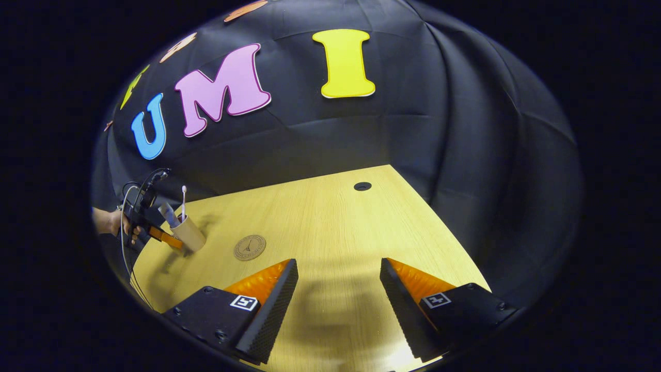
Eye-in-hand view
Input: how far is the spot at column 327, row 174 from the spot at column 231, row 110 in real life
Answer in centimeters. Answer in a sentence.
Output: The distance separating the spot at column 231, row 110 and the spot at column 327, row 174 is roughly 43.9 cm.
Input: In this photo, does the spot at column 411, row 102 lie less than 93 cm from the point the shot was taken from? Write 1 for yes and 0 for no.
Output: 1
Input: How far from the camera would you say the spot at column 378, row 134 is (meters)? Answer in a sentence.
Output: From the viewpoint of this photo, the spot at column 378, row 134 is 0.520 m away.
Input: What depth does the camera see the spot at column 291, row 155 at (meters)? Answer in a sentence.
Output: From where the picture was taken, the spot at column 291, row 155 is about 0.555 m away.
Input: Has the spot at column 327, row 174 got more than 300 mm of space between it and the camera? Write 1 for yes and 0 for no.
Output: 1
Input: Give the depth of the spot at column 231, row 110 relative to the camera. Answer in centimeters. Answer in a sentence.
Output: From the lens, the spot at column 231, row 110 is about 40.4 cm away.
